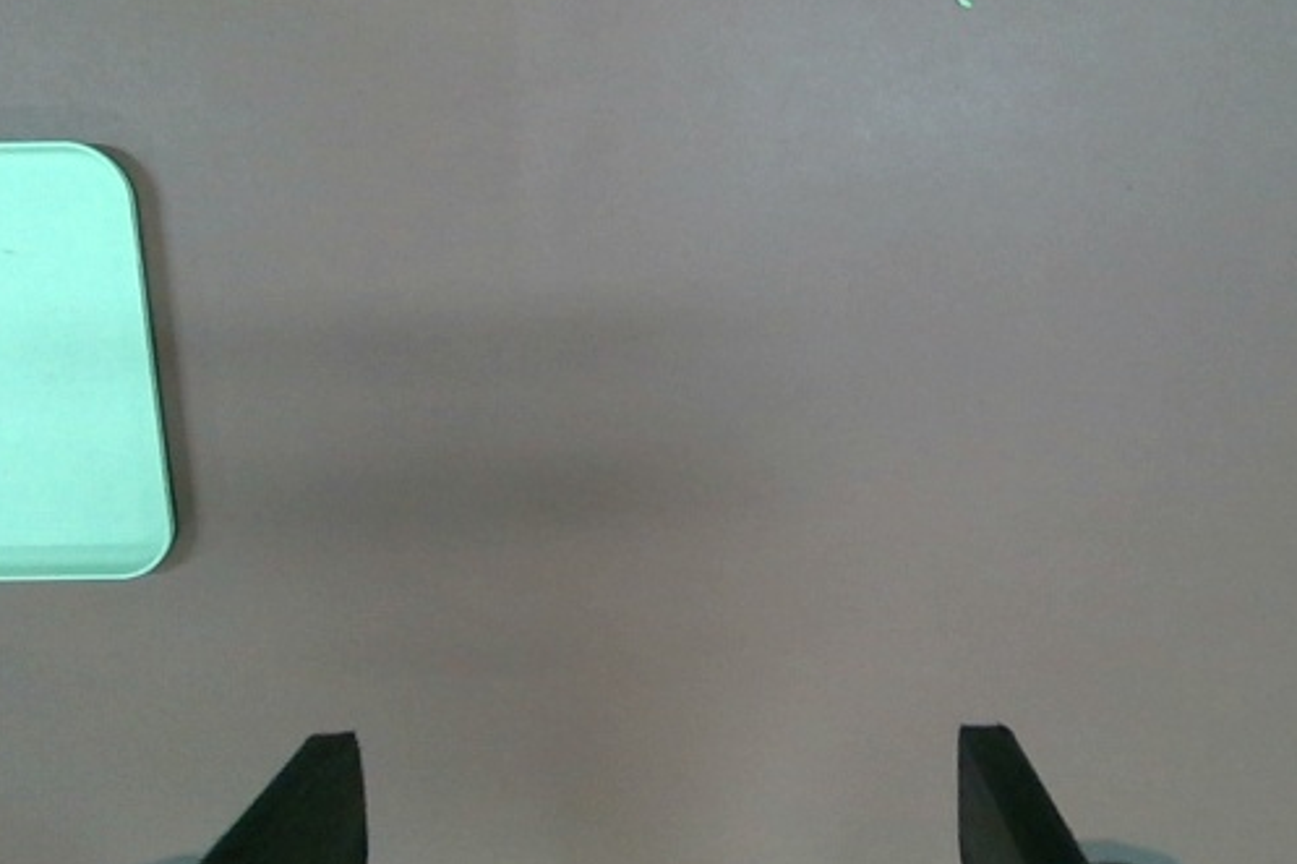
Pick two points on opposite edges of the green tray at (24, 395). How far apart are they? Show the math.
Physical size: about 26.9 cm
Edge pixels: (30, 144), (30, 578)
Size in pixels = 578 - 144 = 434 px
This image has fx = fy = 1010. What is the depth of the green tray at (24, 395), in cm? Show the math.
Distance = focal length * physical size / size in pixels = 1010 * 26.9 / 434 = 62.6 cm
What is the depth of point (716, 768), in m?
0.664
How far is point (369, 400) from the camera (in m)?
0.614
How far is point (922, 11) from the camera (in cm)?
56.8
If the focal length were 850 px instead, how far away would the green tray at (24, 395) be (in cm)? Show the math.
Distance = focal length * physical size / size in pixels = 850 * 26.9 / 434 = 52.7 cm
